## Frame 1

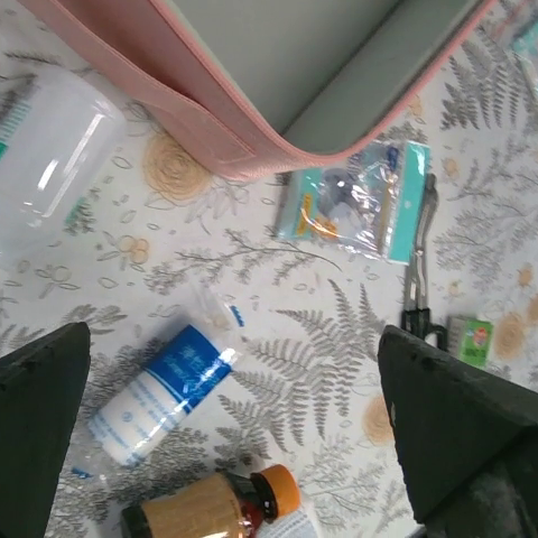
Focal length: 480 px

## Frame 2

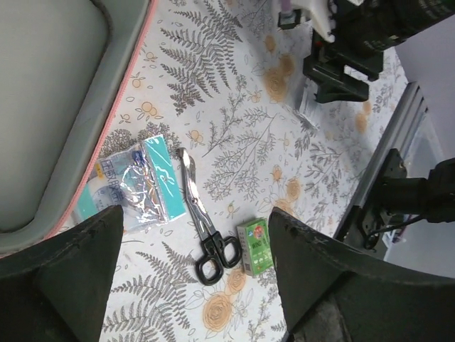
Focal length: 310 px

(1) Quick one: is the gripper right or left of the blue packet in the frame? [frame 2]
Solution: right
